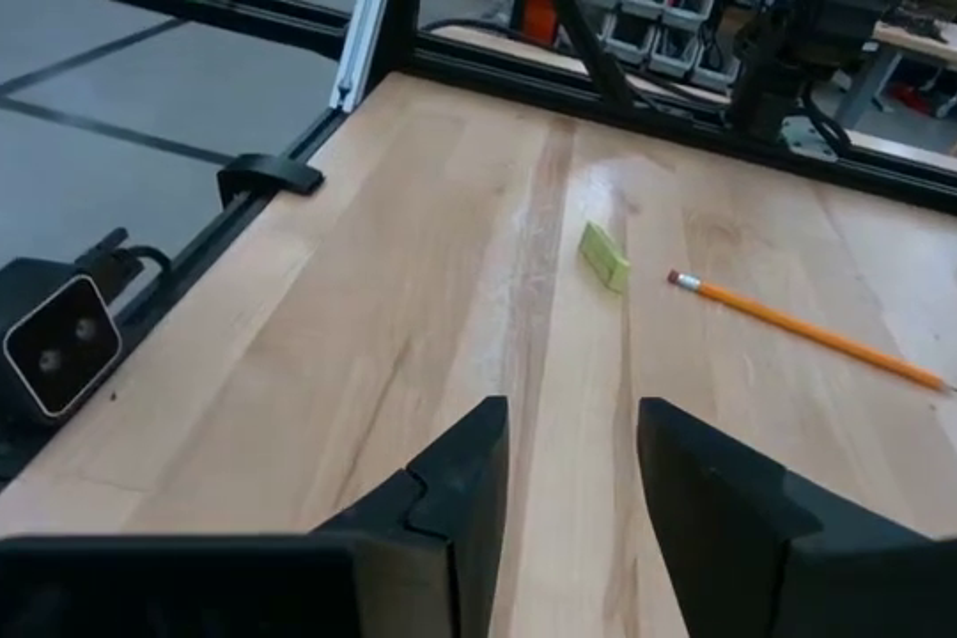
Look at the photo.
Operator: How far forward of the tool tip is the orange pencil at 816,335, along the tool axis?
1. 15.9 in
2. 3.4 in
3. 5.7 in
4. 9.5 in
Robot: 4
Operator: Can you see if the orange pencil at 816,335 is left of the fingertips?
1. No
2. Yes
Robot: 1
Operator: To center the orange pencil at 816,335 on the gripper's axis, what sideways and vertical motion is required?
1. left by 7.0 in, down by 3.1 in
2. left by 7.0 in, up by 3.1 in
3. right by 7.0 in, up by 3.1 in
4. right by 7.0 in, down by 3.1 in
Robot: 4
